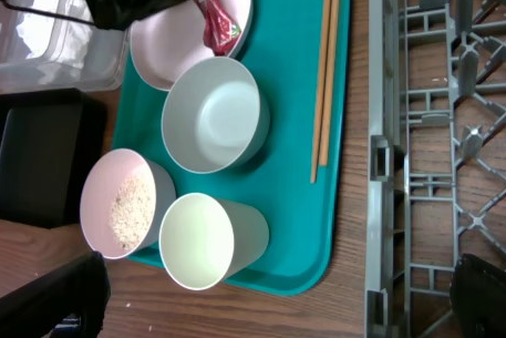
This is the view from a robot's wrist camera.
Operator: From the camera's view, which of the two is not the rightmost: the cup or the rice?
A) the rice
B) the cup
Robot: A
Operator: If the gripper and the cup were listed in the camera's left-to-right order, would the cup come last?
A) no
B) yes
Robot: A
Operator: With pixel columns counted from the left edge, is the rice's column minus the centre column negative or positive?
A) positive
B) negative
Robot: B
